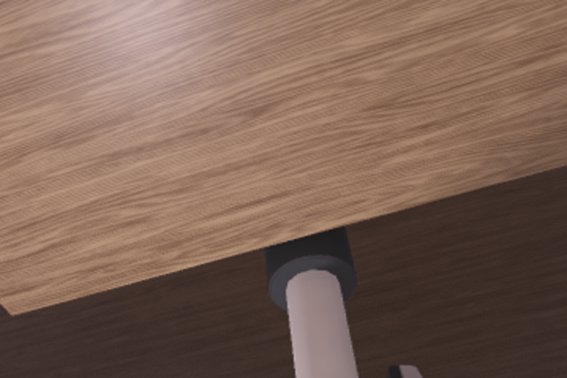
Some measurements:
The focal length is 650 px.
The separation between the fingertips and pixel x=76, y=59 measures 0.424 metres.
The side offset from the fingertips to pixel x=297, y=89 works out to 0.075 metres right.
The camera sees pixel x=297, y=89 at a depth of 0.516 metres.
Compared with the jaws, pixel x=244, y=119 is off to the right.
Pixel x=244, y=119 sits 0.535 metres from the camera.
